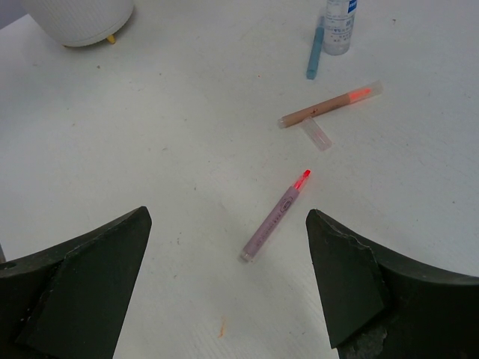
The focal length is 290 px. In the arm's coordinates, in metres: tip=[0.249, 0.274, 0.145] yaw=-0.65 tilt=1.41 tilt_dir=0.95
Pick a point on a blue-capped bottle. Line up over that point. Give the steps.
Blue-capped bottle: pixel (340, 10)
Spot straight below the gripper: (256, 273)
Gap right in the picture ≈ 0.104 m
Gap up in the picture ≈ 0.253 m
Picture right, in the arm's axes = (cos(yaw), sin(yaw)) = (cos(-0.65), sin(-0.65)) = (0.796, -0.605)
Picture up, in the arm's axes = (-sin(yaw), cos(yaw)) = (0.605, 0.796)
Move = gap right * picture right + gap up * picture up = 0.104 * (0.796, -0.605) + 0.253 * (0.605, 0.796) = (0.236, 0.138) m
Target = tip + move = (0.249, 0.274) + (0.236, 0.138) = (0.485, 0.412) m
Distance to move = sqrt(0.236^2 + 0.138^2) = 0.273 m
Lined up already (within 0.02 m)? 0.273 >= 0.02, so no
